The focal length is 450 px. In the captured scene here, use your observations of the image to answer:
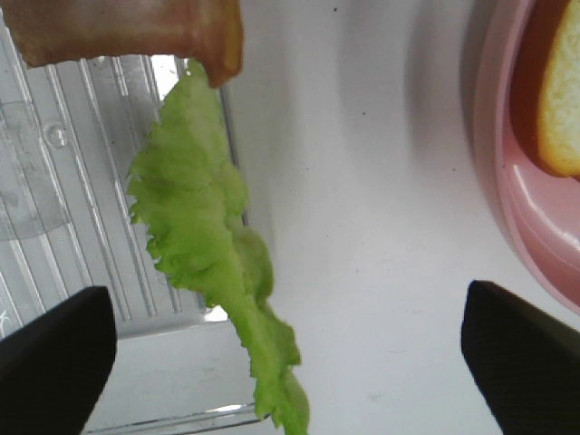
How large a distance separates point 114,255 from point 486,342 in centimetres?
14.2

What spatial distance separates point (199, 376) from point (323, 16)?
0.550 feet

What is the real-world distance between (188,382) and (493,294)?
0.516ft

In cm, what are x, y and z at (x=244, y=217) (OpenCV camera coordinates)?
(-1.8, 0.8, 18.7)

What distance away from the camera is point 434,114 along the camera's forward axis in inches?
7.09

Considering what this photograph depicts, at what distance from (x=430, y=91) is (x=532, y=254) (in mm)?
79

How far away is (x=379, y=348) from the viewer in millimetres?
221

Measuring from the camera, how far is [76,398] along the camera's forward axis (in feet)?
0.33

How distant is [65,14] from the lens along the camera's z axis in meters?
0.14

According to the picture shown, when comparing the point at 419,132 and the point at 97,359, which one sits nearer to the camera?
the point at 97,359

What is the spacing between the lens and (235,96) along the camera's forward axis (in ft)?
0.55

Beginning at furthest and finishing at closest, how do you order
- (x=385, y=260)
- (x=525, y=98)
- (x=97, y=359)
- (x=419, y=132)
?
(x=385, y=260) → (x=419, y=132) → (x=525, y=98) → (x=97, y=359)

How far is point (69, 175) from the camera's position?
17.1 cm

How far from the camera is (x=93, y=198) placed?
0.575 ft

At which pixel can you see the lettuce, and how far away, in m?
(200, 236), 0.173 m

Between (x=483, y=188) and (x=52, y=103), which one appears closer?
(x=52, y=103)

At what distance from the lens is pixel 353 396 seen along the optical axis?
0.754 feet

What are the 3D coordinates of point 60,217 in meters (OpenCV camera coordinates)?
(-0.089, 0.008, 0.176)
